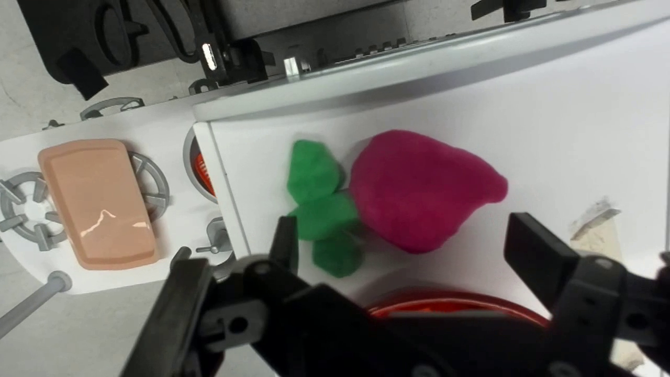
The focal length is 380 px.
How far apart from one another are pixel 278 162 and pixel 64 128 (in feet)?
1.92

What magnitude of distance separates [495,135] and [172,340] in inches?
7.07

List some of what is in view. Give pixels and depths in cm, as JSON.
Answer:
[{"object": "bowl", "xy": [456, 299], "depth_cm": 20.8}, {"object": "tabletop", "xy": [554, 125], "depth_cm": 19.8}, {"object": "beetroot plushie", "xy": [419, 188], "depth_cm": 17.0}]

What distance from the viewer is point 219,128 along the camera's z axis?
214 mm

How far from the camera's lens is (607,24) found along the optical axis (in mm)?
148

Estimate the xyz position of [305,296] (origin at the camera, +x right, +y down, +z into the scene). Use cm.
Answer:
(-0.7, 2.7, 9.5)

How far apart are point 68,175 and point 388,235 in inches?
24.89

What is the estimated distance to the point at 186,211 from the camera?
2.142 feet

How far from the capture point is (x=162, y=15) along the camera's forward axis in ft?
1.03

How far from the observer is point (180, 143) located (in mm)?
619

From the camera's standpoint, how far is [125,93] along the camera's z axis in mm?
1050

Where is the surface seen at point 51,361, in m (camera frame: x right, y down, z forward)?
(-0.996, 0.608, 1.355)

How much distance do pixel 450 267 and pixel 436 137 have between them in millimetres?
79

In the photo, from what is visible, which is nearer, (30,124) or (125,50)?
(125,50)

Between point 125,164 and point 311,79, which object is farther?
point 125,164

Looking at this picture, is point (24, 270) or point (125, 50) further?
point (24, 270)

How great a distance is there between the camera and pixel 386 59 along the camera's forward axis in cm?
16.1

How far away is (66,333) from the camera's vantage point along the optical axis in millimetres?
1317
